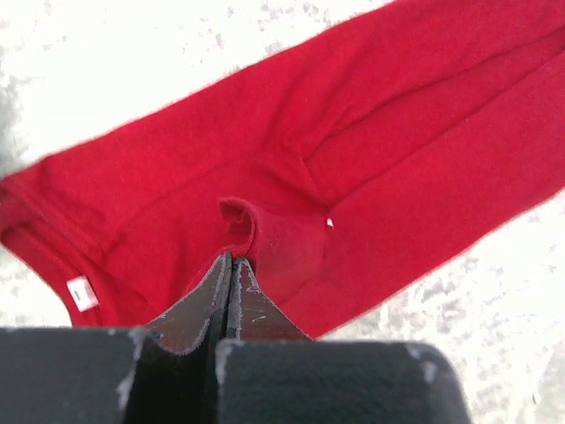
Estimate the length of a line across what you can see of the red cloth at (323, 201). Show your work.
True size ~ 26.3 cm
Opposite edges: (260, 63), (371, 307)
Size in pixels = sqrt((371 - 260)**2 + (307 - 63)**2) = 268 px
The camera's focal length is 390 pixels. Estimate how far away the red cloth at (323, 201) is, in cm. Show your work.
Depth = focal length * true size / size in pixels = 390 * 26.3 / 268 = 38.3 cm
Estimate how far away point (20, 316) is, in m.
0.341
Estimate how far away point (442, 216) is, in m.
0.394
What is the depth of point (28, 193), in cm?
32.4
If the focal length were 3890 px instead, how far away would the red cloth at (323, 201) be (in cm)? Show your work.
Depth = focal length * true size / size in pixels = 3890 * 26.3 / 268 = 381.7 cm
